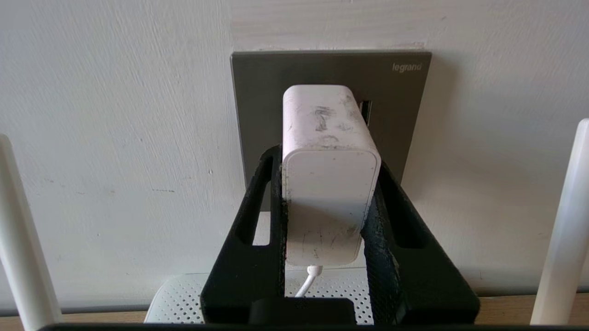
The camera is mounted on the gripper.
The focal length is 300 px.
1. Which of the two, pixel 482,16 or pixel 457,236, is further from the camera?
pixel 457,236
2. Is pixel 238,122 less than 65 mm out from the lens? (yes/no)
no
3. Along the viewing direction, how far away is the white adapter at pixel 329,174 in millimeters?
93 mm
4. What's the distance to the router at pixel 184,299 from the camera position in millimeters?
201 mm
